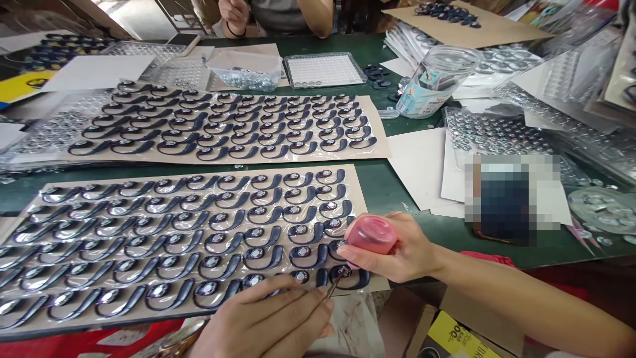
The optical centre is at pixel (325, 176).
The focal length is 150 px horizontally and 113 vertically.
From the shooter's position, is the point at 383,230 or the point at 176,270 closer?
the point at 383,230

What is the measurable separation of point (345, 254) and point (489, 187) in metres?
0.298

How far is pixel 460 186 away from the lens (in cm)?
26.9

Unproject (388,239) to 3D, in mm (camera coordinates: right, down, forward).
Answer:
(53, 70, 130)

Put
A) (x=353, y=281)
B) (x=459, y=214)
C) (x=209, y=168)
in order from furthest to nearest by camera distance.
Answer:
(x=209, y=168), (x=459, y=214), (x=353, y=281)

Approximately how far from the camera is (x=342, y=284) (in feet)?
0.651

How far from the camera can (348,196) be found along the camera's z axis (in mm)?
265

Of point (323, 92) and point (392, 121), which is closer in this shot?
point (392, 121)

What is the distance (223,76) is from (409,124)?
19.70 inches

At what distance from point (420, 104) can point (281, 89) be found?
372mm

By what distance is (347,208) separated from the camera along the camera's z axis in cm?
25.2

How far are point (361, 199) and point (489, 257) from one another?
0.649 ft

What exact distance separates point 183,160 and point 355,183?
1.030ft

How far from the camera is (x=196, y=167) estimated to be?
0.932ft

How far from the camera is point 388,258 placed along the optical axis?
0.139m

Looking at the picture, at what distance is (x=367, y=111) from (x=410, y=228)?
330 millimetres

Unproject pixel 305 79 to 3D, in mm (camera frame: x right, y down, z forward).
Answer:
(-54, -364, 437)

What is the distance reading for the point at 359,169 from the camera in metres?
0.300

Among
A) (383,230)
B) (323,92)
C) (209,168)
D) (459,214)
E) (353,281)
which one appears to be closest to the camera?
(383,230)

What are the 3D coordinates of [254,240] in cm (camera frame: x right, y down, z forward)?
(-10.2, 12.4, 22.7)

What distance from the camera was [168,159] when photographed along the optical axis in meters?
0.275

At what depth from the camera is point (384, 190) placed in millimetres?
275

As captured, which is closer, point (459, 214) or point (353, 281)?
point (353, 281)
